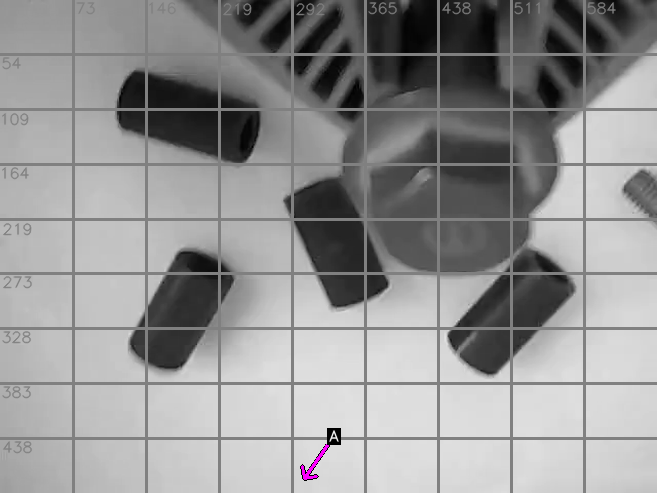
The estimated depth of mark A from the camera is 0.242 m.
